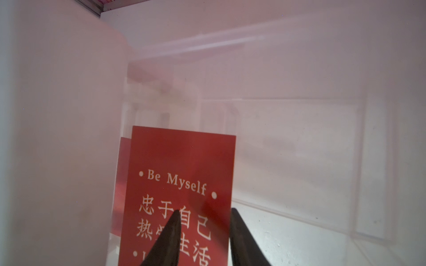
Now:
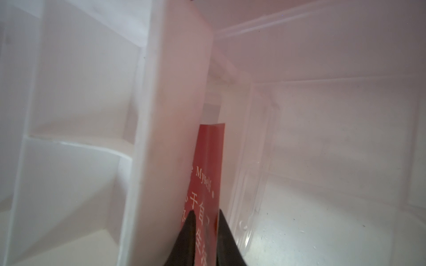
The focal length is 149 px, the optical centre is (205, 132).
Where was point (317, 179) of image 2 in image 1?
[277, 179]
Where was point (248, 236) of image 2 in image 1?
hidden
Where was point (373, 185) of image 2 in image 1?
[322, 180]
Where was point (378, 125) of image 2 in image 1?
[322, 125]
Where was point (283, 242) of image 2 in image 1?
hidden
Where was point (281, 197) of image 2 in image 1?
[247, 201]
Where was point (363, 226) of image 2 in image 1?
[317, 219]
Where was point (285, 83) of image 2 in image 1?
[242, 87]
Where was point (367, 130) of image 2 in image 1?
[313, 130]
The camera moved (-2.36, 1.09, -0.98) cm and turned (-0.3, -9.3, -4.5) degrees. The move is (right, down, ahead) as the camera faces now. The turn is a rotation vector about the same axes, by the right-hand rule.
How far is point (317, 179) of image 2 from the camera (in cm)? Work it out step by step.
In image 1: (277, 179)
Lens distortion: small
With the camera's turn undone = (277, 179) rotated by (0.3, 9.3, 4.5) degrees = (305, 190)
Parallax in x = 305 − 317 = -12 px
Pixels from centre = 305 − 205 = 100 px
Depth = (focal length × move right − pixels from centre × move ahead) ÷ parallax = (149 × (-2.36) − 100 × (-0.98)) ÷ (-12) = (-351.64 − (-98)) ÷ (-12) = -253.64 ÷ (-12) = 21.1 cm
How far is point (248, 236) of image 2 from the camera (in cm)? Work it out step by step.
In image 1: hidden, so can't triangulate
Estimated depth ≈ 24.7 cm
